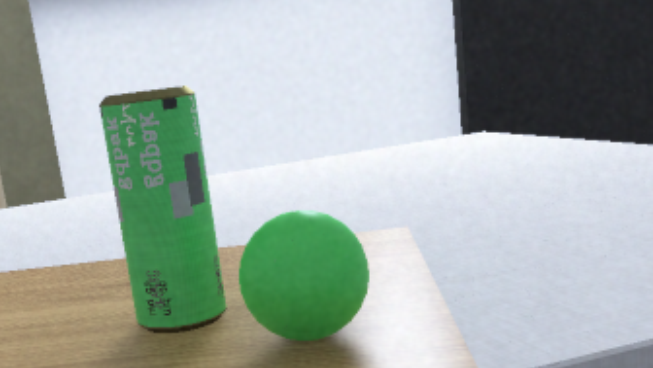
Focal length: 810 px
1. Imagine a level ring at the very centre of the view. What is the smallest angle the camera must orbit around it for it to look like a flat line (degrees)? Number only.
8
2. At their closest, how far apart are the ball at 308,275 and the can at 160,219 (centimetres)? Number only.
3.4
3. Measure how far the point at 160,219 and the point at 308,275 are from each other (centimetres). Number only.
10.2
